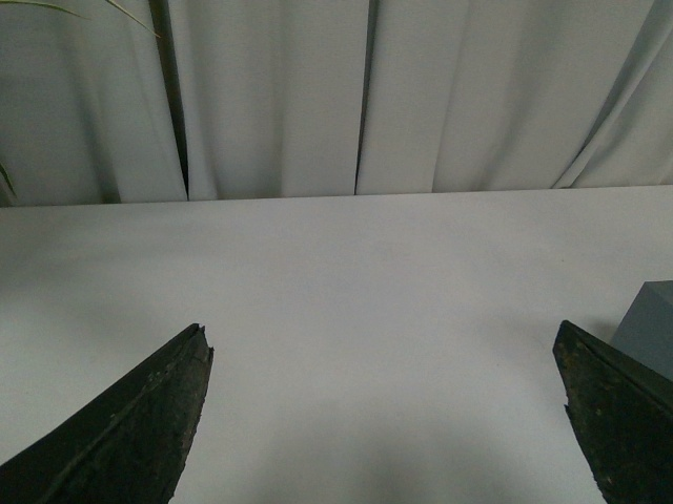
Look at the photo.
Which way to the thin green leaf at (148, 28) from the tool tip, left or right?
Left
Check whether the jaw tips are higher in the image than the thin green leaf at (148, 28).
No
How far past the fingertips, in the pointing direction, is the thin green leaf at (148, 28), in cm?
37.9 centimetres
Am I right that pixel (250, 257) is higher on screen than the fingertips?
Yes
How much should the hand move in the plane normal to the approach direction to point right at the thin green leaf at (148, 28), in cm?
Left by 19.0 centimetres, up by 5.8 centimetres
